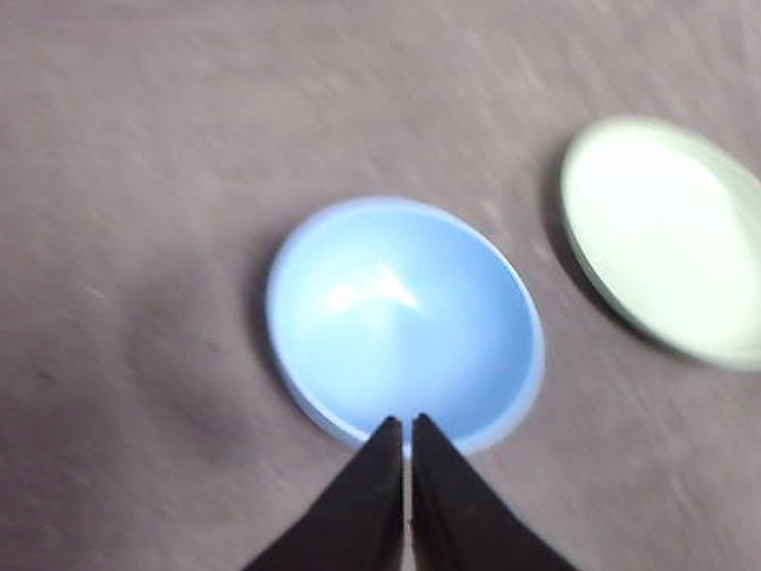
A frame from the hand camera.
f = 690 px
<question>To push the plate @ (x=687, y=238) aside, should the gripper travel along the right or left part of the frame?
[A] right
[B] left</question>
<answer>[A]</answer>
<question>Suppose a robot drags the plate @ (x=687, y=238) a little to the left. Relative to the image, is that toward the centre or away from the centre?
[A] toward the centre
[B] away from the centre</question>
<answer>[A]</answer>
